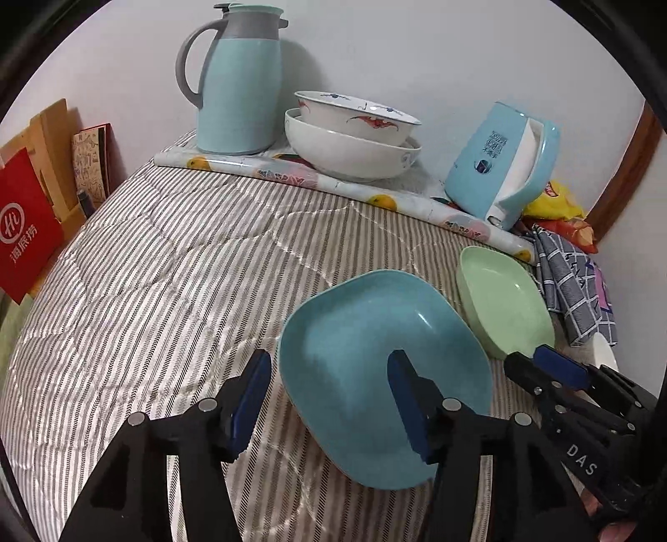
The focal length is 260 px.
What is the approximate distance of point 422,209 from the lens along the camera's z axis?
0.976ft

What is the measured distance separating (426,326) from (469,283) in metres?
0.114

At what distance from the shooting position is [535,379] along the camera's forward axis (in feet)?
0.363

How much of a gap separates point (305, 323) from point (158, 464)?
0.428 ft

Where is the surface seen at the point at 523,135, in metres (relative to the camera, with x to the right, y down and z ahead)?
(0.269, -0.215, 0.228)

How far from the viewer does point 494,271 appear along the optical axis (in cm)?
28.5

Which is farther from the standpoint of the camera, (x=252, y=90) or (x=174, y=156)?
(x=174, y=156)

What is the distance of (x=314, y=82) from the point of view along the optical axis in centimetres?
33.1

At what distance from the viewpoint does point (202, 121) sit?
0.905 ft

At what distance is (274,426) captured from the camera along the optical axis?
0.486 feet

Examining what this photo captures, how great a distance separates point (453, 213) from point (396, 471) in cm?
30.3

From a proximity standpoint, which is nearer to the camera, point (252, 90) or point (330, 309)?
point (330, 309)

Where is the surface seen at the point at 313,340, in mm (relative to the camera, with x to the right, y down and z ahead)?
(-11, 35, 176)

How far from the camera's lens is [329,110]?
0.238 meters

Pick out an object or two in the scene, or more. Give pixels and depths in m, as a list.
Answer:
- bed (167, 271): 0.197 m

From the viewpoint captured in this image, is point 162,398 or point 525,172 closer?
point 162,398

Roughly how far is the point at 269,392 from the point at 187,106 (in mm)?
538

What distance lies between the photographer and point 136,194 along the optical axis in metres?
0.244
